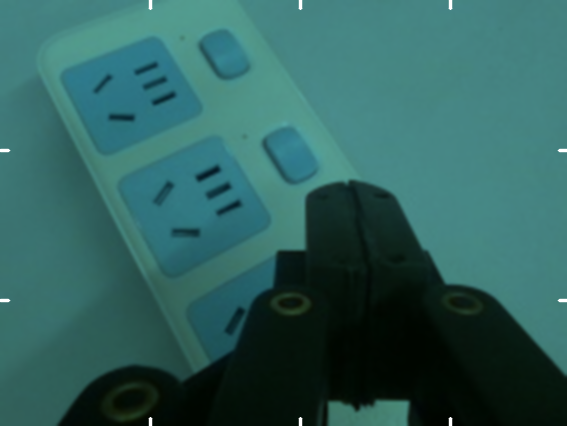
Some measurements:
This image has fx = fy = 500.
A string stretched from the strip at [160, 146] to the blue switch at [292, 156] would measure 4.0 cm.
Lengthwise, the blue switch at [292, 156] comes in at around 1.9 cm.
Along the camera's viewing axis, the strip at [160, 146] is 14.9 cm out.
